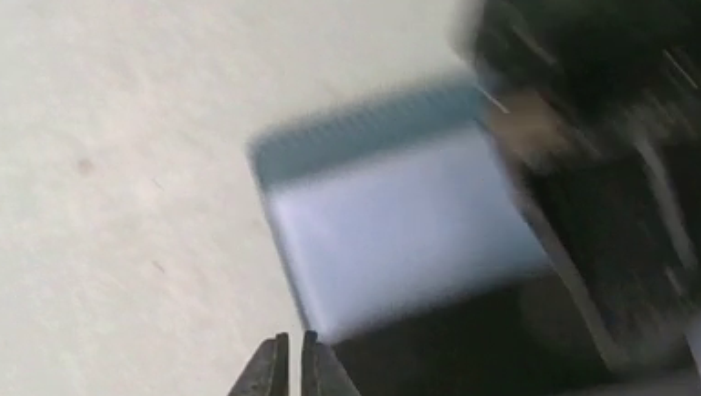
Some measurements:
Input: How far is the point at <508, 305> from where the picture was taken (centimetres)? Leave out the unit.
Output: 19.7
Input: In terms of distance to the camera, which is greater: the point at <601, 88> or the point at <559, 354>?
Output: point at <559, 354>
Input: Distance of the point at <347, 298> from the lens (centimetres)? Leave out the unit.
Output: 20.5
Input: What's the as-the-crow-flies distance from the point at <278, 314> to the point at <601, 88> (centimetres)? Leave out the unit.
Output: 13.1
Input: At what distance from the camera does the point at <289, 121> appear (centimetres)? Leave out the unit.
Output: 21.5
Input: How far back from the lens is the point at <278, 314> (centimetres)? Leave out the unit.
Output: 22.3
